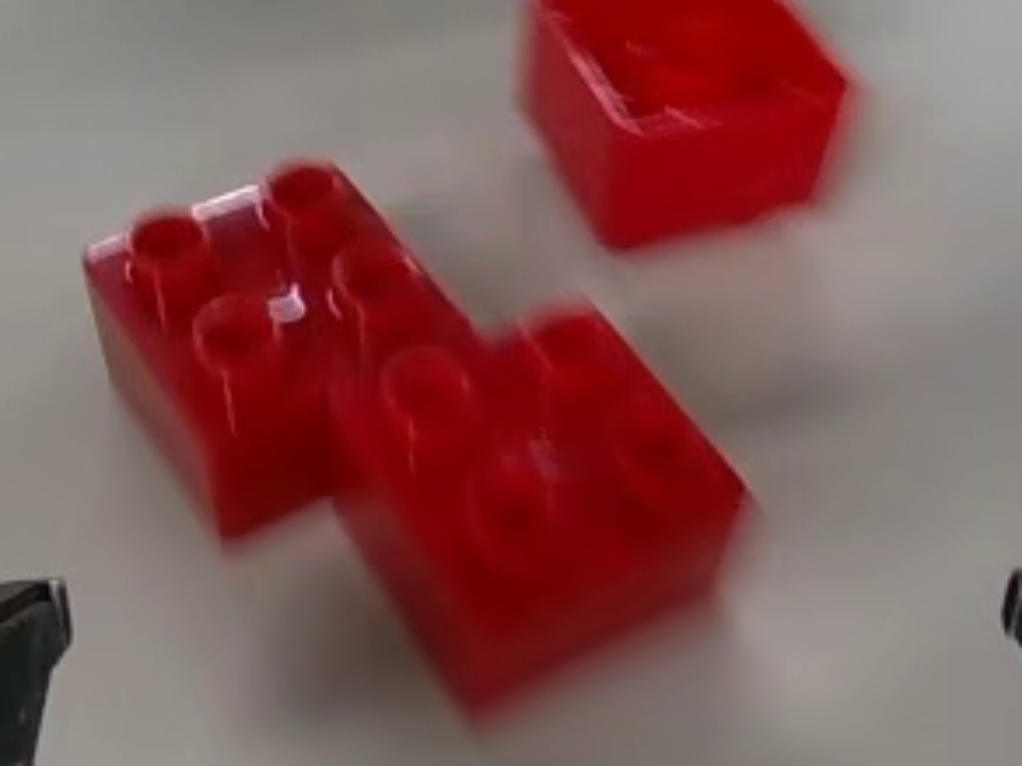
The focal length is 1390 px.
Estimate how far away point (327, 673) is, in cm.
15.2
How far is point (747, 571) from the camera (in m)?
0.161
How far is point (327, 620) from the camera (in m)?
0.156
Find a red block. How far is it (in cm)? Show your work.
Position in the image: (537, 494)
Endpoints: (464, 348), (611, 638)
Size in pixels = √((611 − 464)² + (638 − 348)²) = 325 px
True size ≈ 3.4 cm
Depth = focal length × true size ÷ size in pixels = 1390 × 3.4 ÷ 325 = 14.5 cm
